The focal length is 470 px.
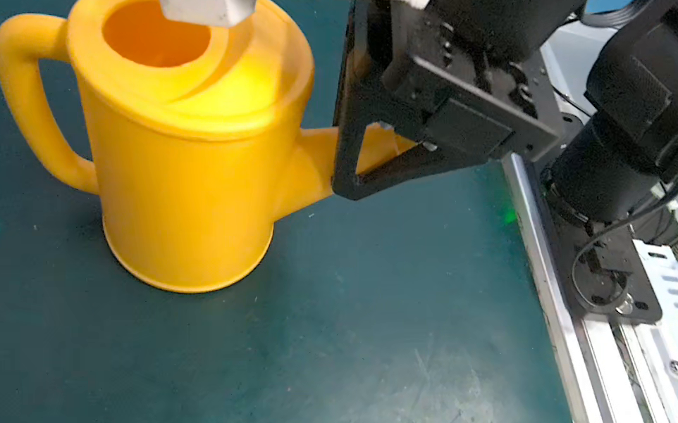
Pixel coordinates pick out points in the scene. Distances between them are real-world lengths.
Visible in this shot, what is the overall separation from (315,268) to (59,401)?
0.450 ft

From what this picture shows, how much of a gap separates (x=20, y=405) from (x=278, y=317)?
0.118 metres

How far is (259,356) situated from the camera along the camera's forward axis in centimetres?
24.5

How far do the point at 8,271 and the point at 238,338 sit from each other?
0.380ft

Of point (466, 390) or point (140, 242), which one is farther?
point (466, 390)

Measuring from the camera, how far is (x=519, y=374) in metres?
0.277

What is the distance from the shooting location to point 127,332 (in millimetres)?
235

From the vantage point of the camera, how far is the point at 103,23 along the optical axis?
183 millimetres

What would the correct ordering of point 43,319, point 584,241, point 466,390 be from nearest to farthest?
point 43,319, point 466,390, point 584,241

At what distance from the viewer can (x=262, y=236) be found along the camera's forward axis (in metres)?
0.248

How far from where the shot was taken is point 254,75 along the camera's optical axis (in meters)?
0.181

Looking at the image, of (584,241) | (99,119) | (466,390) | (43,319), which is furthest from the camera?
(584,241)

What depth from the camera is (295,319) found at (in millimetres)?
261

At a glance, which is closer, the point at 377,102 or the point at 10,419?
the point at 377,102

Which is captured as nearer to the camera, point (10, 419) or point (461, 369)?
point (10, 419)

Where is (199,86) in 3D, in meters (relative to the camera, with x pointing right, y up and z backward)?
(-0.051, 0.043, -0.175)

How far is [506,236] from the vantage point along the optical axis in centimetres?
33.1

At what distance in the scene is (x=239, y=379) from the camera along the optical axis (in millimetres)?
237

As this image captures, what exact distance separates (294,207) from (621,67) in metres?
0.217

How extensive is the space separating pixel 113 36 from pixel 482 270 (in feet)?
0.798

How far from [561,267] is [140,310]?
10.56 inches

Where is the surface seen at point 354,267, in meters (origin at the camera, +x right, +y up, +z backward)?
(0.010, -0.032, -0.288)

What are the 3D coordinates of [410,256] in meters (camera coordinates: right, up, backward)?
(0.046, -0.028, -0.303)
